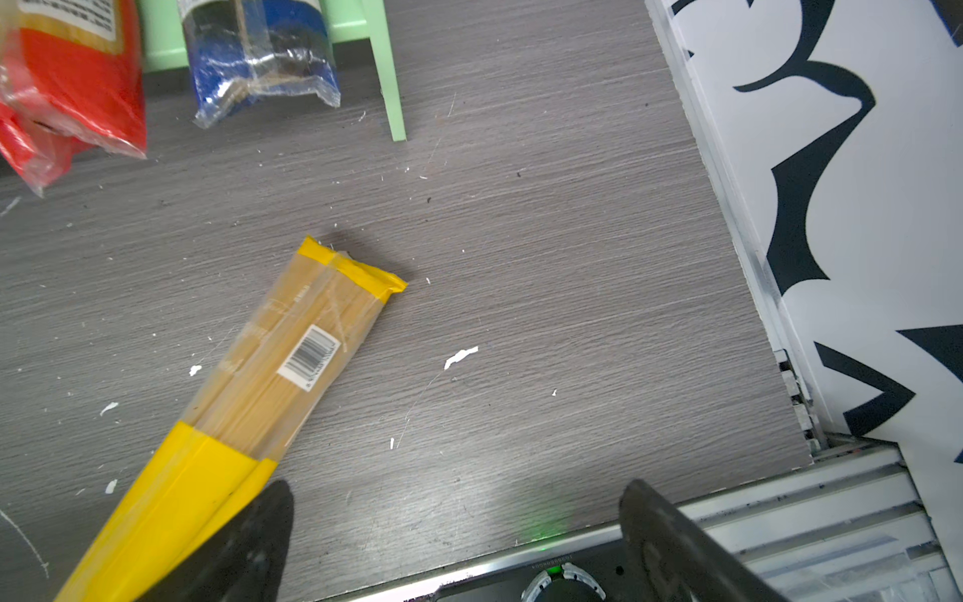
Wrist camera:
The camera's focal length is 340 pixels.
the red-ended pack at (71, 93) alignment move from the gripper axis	Left: 18.8 centimeters, up: 10.0 centimeters.
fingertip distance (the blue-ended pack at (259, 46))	22.3 centimeters.
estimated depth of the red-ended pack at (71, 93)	16.5 centimeters.
